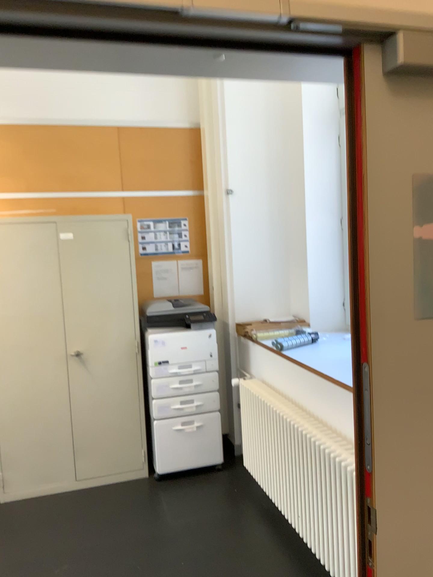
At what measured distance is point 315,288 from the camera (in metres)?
3.59

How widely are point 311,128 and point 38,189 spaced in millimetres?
2100

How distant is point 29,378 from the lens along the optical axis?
3.26 meters

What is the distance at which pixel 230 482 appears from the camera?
3.32 m

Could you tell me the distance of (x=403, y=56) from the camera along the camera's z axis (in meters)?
0.91

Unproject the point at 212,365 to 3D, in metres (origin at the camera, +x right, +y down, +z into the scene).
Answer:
(-0.03, 0.59, 3.48)

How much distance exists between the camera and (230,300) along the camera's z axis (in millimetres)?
3777

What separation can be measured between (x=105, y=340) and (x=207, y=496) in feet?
4.05

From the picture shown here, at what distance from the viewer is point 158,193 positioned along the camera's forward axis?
3.93m

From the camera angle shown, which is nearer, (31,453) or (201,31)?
(201,31)

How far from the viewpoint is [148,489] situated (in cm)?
330

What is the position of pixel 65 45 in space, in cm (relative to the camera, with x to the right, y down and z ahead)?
(-26, -42, 85)

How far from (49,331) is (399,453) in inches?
107

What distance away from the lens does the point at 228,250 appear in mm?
3770

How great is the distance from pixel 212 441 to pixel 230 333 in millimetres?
797

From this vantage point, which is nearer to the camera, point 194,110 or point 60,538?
point 60,538

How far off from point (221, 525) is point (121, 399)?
110 centimetres

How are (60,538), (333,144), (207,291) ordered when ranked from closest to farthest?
(60,538) → (333,144) → (207,291)

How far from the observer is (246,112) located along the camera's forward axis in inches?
145

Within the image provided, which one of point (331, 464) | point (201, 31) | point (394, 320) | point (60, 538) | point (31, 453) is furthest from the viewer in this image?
point (31, 453)

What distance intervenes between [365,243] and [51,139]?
3291mm

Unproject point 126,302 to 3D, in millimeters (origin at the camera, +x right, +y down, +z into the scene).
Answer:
(-626, 139, 3406)
